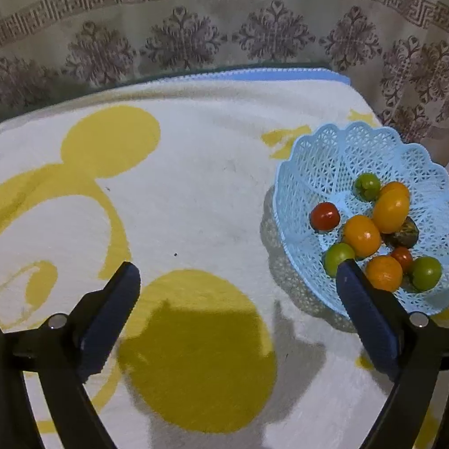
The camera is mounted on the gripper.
If the camera were level and pointing due north, would the light blue lattice basket at (326, 162) be toward the east or west?
East
If you read the photo like a line of Hebrew text, does the light blue lattice basket at (326, 162) come after or before the middle?
Before
